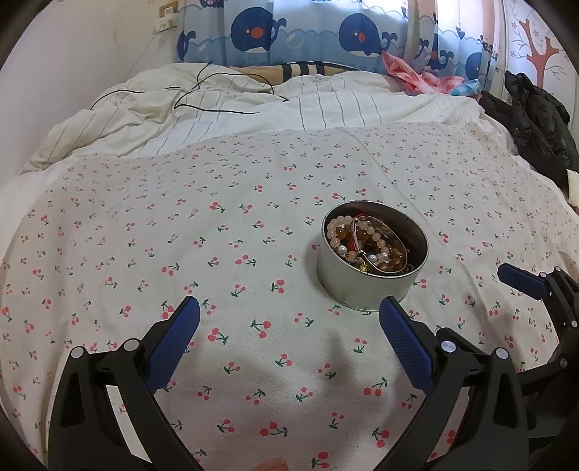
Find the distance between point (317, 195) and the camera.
Around 11.5 inches.
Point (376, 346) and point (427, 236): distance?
Around 5.8 inches.
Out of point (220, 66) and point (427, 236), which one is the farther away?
Point (220, 66).
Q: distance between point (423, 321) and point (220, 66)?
Around 39.3 inches.
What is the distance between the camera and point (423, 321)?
Around 6.2 inches.
